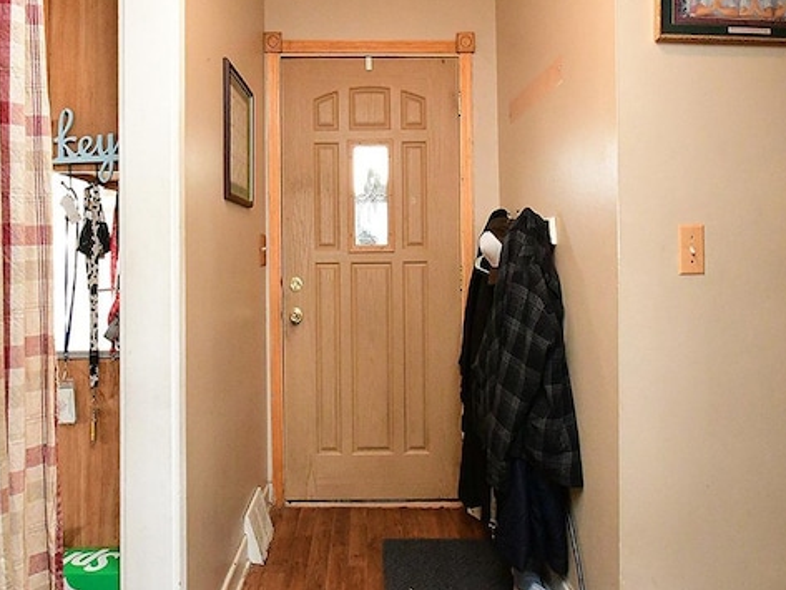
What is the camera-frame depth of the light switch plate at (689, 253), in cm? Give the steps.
Edges: (691, 224), (691, 275)
Real size across the line of sight ~ 13.8 cm
Size in pixels = 275 - 224 = 51 px
Focal length ~ 570 px
Depth = focal length * real size / size in pixels = 570 * 13.8 / 51 = 154.2 cm
